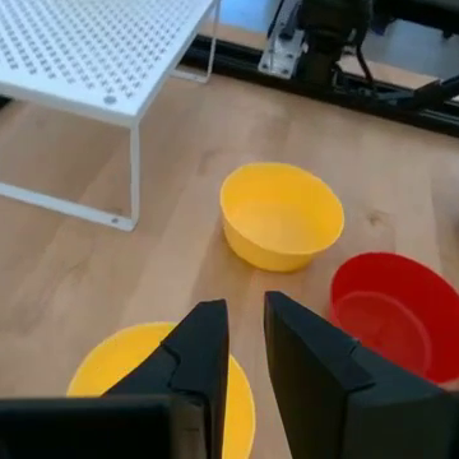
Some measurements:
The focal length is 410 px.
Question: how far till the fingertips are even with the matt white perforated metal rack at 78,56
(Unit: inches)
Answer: 10.9 inches

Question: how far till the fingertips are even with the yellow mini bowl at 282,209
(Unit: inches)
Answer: 12.9 inches

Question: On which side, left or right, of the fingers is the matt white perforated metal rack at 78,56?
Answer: left

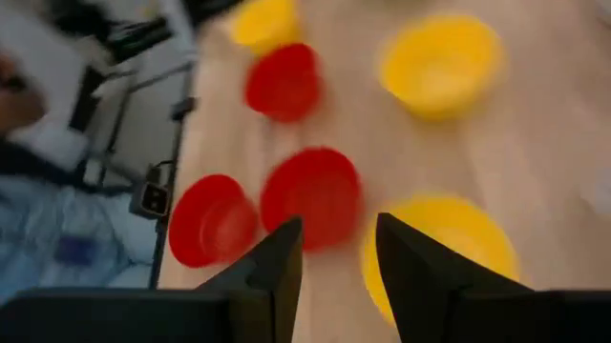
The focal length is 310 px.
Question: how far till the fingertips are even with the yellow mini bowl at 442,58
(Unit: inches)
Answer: 11.8 inches

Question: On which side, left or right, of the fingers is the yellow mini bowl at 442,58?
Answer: right

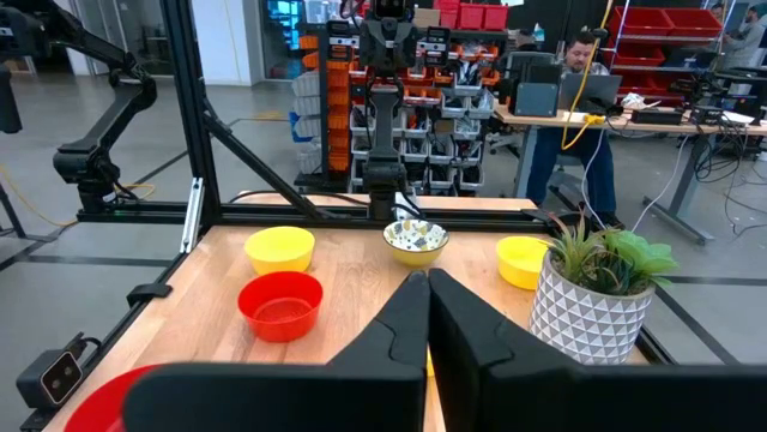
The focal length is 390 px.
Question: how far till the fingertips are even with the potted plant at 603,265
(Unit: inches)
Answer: 12.1 inches

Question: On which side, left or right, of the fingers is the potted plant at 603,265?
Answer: right

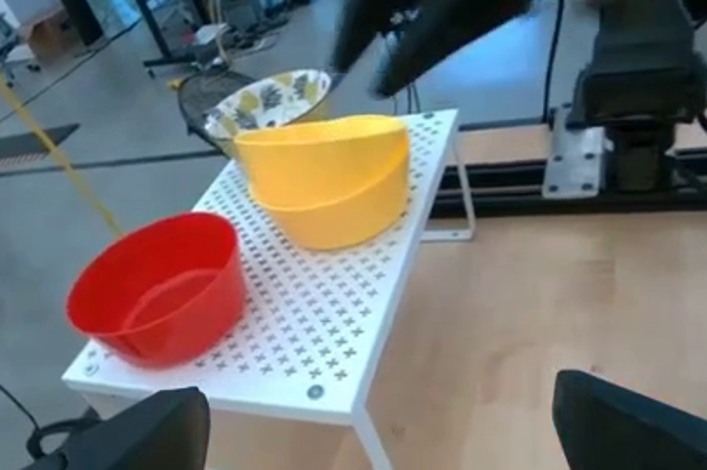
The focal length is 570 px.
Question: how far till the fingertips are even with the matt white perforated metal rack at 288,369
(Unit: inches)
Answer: 7.6 inches

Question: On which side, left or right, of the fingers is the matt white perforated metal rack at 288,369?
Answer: left

